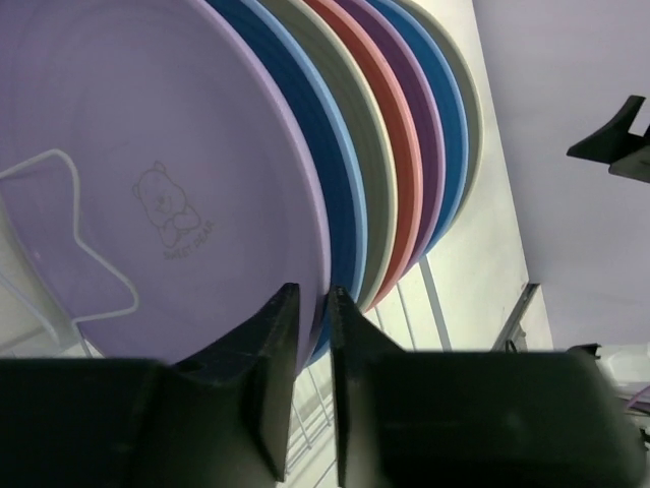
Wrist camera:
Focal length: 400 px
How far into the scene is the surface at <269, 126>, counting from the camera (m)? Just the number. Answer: 0.140
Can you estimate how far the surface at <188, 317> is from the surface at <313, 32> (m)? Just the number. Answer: 0.143
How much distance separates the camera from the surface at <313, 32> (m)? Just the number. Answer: 0.159
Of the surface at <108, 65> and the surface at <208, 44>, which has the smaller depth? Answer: surface at <208, 44>
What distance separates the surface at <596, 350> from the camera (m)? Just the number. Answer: 0.712
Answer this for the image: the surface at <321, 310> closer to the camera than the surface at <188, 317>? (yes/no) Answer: yes
